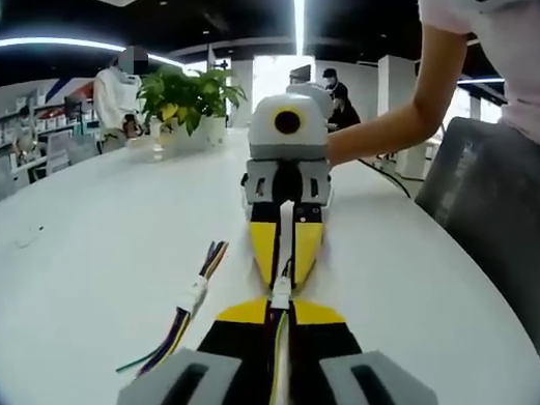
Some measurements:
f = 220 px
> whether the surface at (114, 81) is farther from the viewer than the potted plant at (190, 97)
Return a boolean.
True
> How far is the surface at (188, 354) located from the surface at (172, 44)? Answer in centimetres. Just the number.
570.7
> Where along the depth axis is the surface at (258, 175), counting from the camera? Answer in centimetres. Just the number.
20.6
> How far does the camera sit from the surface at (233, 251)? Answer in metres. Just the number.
0.200
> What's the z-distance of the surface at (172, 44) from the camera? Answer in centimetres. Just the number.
372.0
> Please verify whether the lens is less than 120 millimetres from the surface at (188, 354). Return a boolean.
True
